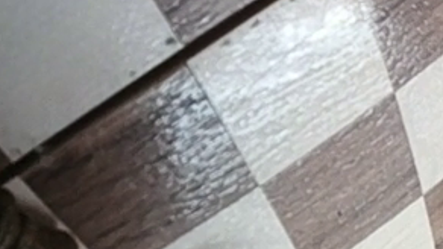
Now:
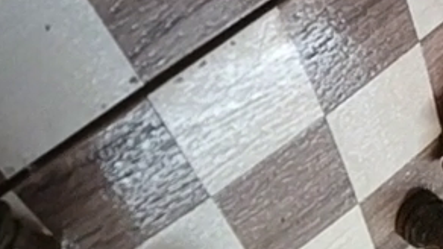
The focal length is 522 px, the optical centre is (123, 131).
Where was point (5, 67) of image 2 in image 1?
[8, 23]
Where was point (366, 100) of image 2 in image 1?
[439, 75]
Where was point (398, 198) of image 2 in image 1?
out of view
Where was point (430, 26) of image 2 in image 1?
out of view
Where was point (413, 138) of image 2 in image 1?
out of view
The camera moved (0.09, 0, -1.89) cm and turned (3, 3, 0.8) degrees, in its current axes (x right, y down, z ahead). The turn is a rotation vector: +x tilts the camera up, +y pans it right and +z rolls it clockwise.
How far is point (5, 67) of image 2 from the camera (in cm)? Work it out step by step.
Same point in image 1: (8, 23)
Lens distortion: small
Corrected for the turn = (8, 23) rotated by (-3, -3, -0.8) degrees = (-21, 52)
Disparity in x = -21 - 5 = -26 px
Pixels from centre = -21 - 123 = -144 px
Depth = (focal length * move right - pixels from centre * move ahead) / disparity = (522 * 0.09 - (-144) * (-1.89)) / (-26) = (46.98 - 272.16) / (-26) = -225.18 / (-26) = 8.7 cm
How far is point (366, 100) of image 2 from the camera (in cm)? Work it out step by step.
Same point in image 1: (439, 75)
Lens distortion: too large to triangulate
Estimated depth ≈ 11.0 cm
